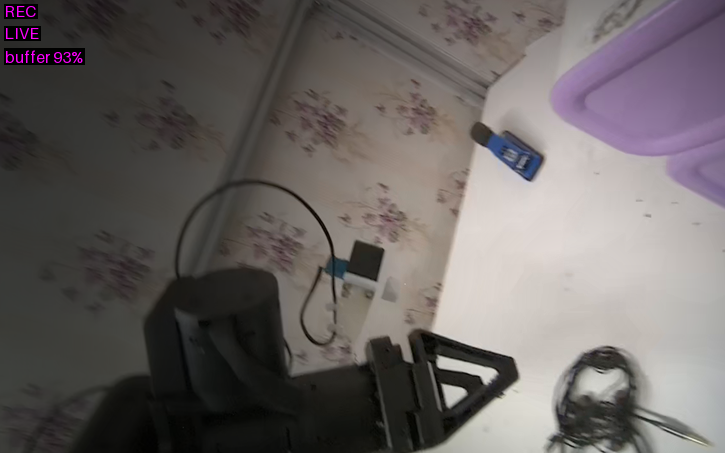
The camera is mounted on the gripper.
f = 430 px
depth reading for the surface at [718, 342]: 288 millimeters
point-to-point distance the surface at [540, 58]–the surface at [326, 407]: 620 millimeters
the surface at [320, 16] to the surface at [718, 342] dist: 765 millimeters
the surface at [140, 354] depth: 639 millimeters
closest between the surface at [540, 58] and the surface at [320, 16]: The surface at [540, 58]
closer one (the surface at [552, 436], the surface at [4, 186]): The surface at [552, 436]
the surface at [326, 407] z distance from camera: 265 millimeters
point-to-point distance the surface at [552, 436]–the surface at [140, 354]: 561 millimeters
